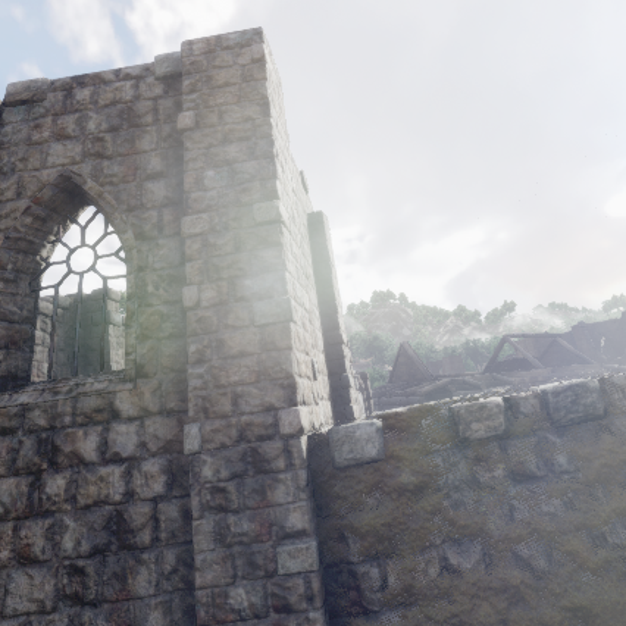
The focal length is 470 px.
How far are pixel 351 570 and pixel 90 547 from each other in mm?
3001

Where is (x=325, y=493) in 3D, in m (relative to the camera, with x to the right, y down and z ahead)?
(0.18, 2.02, 5.74)

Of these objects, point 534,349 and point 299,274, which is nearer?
point 299,274

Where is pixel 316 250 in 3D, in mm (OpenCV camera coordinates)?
(121, -1573, 11350)

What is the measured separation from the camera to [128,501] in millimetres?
6086

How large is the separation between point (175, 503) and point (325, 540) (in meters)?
1.80

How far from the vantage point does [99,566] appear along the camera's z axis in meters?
5.99

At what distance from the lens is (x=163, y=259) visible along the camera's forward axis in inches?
263

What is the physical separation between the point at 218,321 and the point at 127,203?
246 cm

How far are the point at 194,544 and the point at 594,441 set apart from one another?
15.0ft

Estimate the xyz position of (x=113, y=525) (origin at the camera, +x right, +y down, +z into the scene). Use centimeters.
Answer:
(-225, 238, 606)

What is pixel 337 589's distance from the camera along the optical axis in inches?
218

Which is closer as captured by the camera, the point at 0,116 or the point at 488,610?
the point at 488,610

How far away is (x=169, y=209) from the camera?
6839mm

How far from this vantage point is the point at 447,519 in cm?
545

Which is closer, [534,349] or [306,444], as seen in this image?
[306,444]

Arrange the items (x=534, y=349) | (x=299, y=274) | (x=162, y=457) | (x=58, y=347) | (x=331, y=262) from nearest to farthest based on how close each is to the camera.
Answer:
1. (x=162, y=457)
2. (x=299, y=274)
3. (x=331, y=262)
4. (x=58, y=347)
5. (x=534, y=349)

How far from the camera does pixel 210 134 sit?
6.63 meters

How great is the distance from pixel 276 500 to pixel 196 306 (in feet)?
8.03

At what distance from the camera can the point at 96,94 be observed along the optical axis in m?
7.51

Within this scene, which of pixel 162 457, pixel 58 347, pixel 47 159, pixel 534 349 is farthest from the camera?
pixel 534 349

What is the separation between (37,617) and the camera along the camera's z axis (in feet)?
19.6

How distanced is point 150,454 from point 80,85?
19.2 feet
